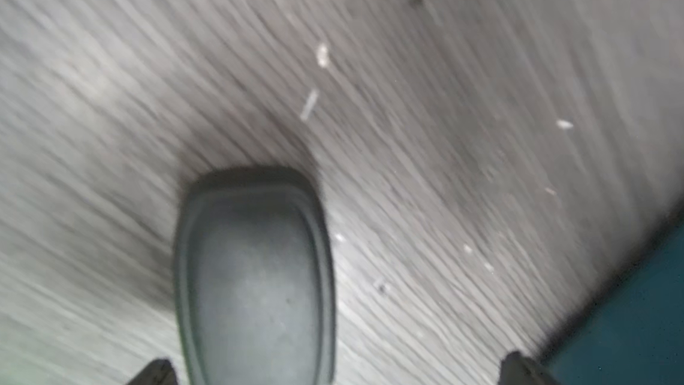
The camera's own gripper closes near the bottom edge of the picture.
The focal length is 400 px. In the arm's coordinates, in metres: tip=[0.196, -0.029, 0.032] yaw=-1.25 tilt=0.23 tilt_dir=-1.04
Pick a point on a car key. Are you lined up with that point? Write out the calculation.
Car key: pixel (255, 300)
Where the gripper would land: (330, 376)
Error right in the image ≈ -0.016 m
Error up in the image ≈ 0.022 m
Image right, in the arm's axes = (cos(yaw), sin(yaw)) = (cos(-1.25), sin(-1.25)) = (0.315, -0.949)
Image up, in the arm's axes = (-sin(yaw), cos(yaw)) = (0.949, 0.315)
Move = error right · image right + error up · image up = -0.016 · (0.315, -0.949) + 0.022 · (0.949, 0.315) = (0.016, 0.022) m
Goal = tip + move = (0.196, -0.029) + (0.016, 0.022) = (0.212, -0.007) m
Distance to move = √(0.016² + 0.022²) = 0.027 m
Lined up (within 0.02 m)? 0.027 ≥ 0.02, so no
